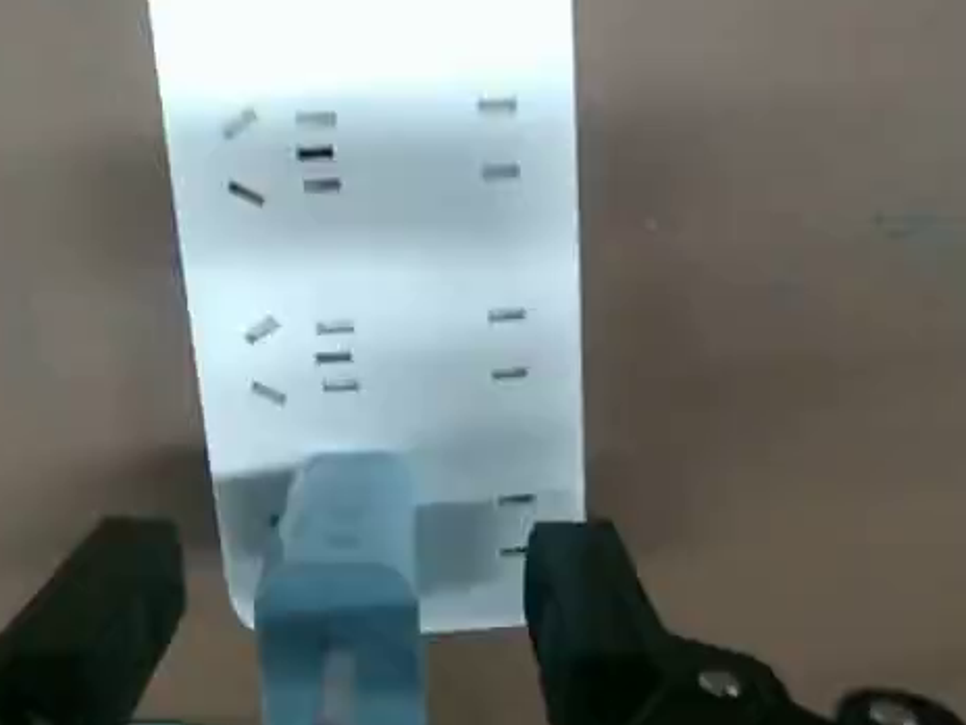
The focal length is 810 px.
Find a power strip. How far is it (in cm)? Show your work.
Pixel: (363, 155)
Edges: (177, 208), (576, 192)
Apparent span = sqrt((576 - 177)^2 + (208 - 192)^2) = 399 px
Actual span ≈ 7.9 cm
Depth = focal length * actual span / apparent span = 810 * 7.9 / 399 = 16.0 cm
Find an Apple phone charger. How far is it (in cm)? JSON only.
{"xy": [342, 603], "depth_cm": 13.2}
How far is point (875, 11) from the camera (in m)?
0.176
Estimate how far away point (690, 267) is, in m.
0.188
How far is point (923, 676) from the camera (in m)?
0.216
